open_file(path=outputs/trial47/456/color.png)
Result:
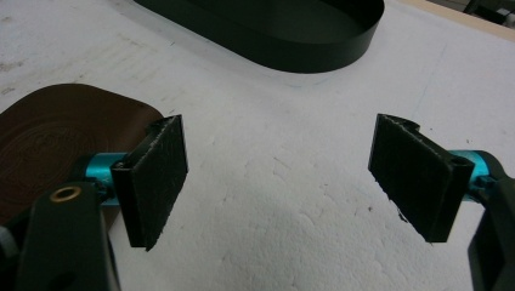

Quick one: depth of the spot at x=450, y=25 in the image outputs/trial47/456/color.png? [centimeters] Roughly 27.8 cm
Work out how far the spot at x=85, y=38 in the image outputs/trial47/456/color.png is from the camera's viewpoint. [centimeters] Roughly 24.0 cm
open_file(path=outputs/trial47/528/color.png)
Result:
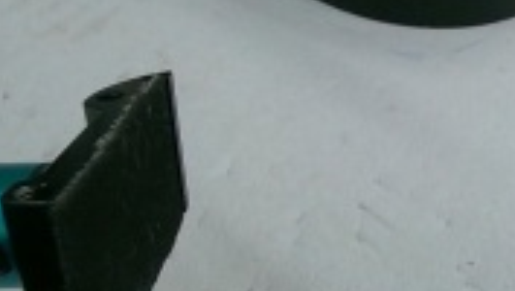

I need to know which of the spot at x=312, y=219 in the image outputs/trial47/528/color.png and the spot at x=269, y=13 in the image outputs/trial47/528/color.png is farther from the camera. The spot at x=269, y=13 in the image outputs/trial47/528/color.png
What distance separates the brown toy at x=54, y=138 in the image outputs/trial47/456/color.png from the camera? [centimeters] Roughly 14.2 cm
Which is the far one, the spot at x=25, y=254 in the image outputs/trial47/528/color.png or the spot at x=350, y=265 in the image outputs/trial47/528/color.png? The spot at x=350, y=265 in the image outputs/trial47/528/color.png
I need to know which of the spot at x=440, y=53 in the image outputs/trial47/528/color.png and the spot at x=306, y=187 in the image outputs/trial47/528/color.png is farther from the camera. The spot at x=440, y=53 in the image outputs/trial47/528/color.png
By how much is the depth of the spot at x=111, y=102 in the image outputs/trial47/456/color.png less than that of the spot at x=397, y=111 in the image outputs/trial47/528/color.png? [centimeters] 5.3 cm
